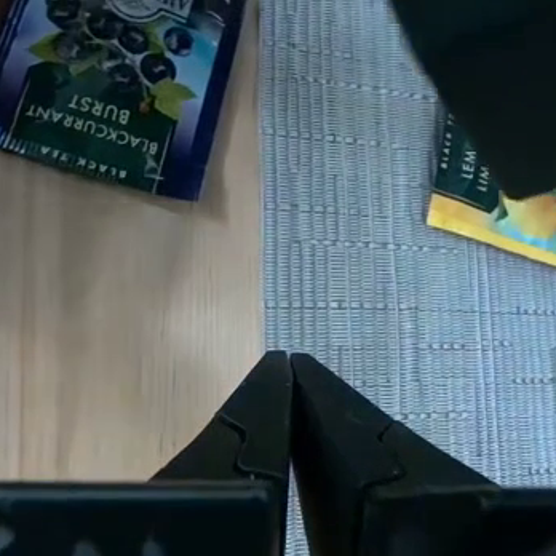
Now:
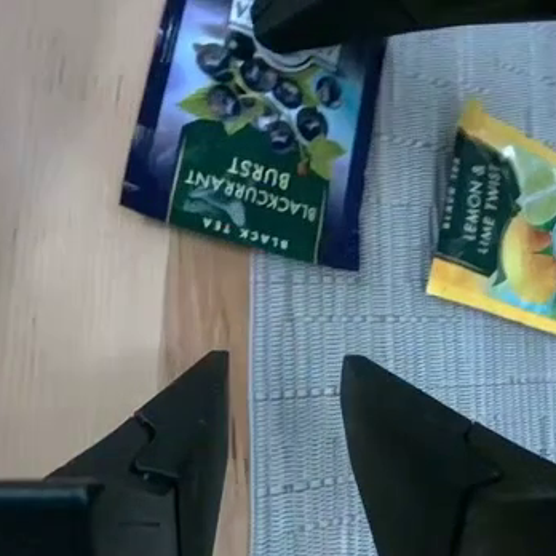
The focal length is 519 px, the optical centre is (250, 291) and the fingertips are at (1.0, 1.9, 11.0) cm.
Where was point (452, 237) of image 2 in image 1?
[451, 176]
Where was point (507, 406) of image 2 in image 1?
[514, 334]
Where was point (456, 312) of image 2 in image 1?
[458, 244]
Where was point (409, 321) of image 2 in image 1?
[411, 250]
